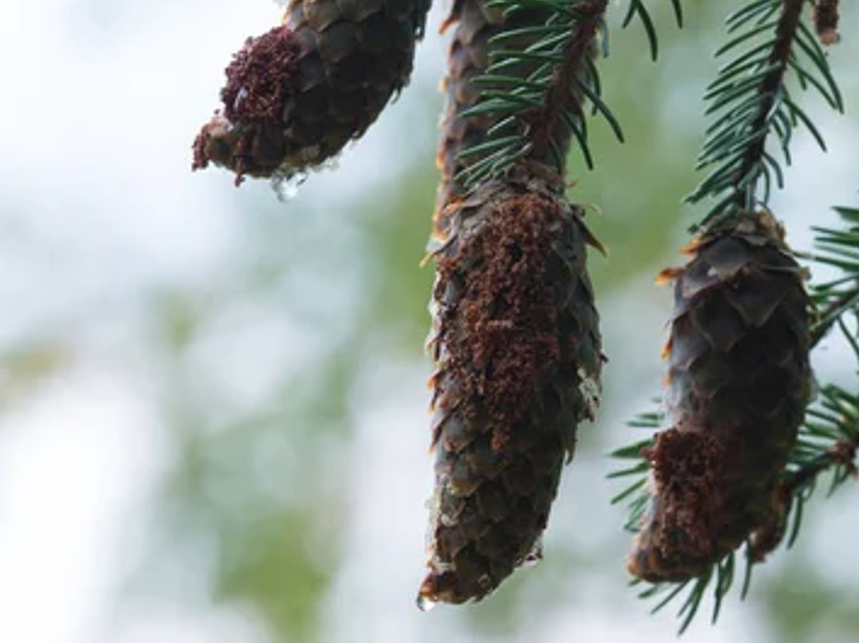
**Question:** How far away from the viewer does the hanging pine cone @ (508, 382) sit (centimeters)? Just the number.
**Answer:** 50.8

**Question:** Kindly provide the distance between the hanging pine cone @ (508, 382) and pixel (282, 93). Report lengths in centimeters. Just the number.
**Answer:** 8.4

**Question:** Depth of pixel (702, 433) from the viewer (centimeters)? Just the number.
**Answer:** 50.4

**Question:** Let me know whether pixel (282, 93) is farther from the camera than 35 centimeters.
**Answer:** Yes

